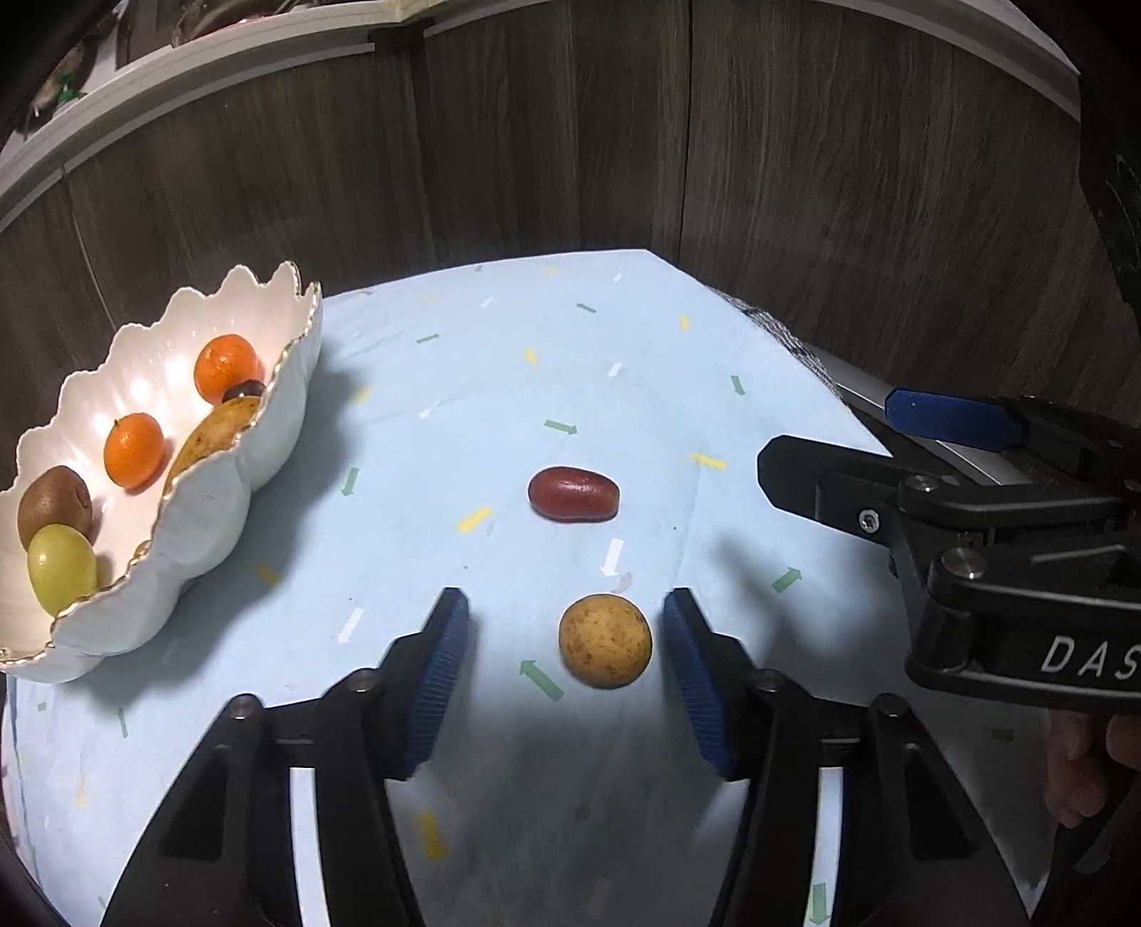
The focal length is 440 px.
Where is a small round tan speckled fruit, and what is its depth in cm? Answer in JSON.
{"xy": [604, 640], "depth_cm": 11.2}
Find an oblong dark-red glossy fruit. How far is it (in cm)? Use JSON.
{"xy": [573, 493], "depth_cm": 15.6}
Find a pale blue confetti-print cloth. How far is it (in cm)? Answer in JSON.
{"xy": [499, 371], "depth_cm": 22.8}
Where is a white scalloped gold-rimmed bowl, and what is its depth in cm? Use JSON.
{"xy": [207, 500], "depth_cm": 10.5}
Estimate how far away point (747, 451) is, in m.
0.18
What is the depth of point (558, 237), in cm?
42.6
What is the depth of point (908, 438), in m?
0.31
